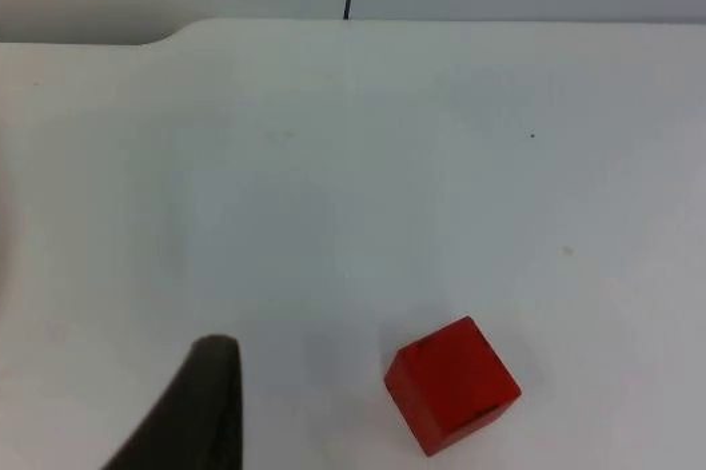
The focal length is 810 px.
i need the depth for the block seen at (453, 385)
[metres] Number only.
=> 0.441
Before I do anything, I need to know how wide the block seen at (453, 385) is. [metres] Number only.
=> 0.066
